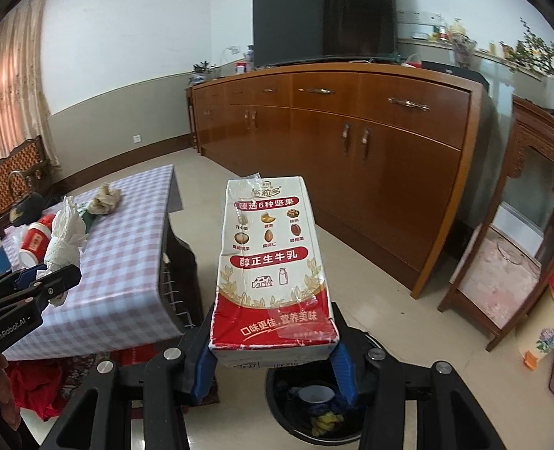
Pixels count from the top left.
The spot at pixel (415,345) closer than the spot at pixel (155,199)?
no
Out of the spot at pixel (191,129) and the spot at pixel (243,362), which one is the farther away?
the spot at pixel (191,129)
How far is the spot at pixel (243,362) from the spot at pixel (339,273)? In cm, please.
84.3 centimetres
